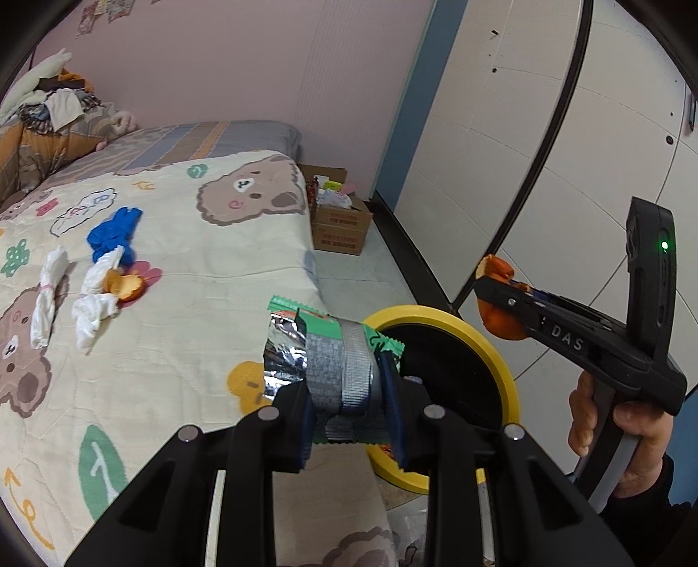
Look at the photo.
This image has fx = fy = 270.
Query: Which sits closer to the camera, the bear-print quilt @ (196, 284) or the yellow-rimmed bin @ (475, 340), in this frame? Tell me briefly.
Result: The bear-print quilt is the nearer one.
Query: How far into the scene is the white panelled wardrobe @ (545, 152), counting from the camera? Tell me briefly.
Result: Roughly 556 millimeters from the viewpoint.
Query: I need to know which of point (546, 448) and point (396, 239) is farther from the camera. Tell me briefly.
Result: Probably point (396, 239).
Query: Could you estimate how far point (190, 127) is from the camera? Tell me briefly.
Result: I'd estimate 1060 millimeters.
